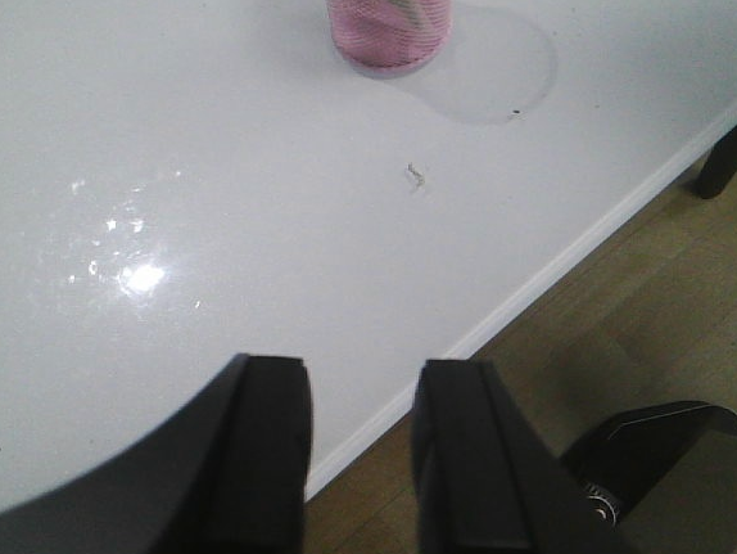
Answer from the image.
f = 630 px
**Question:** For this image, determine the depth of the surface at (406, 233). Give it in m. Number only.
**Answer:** 0.366

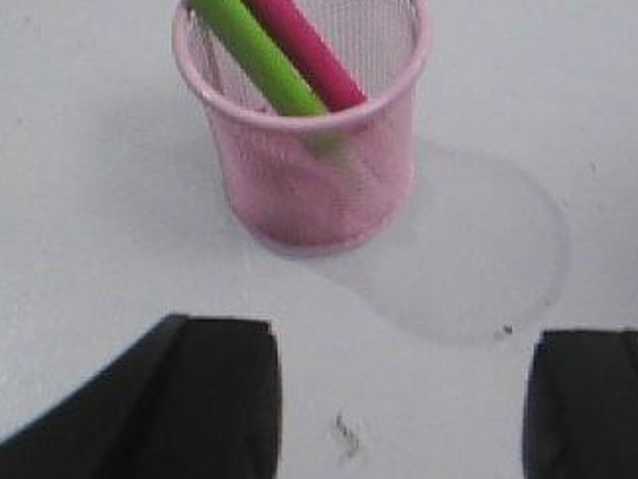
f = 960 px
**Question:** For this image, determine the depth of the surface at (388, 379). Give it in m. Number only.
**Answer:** 0.374

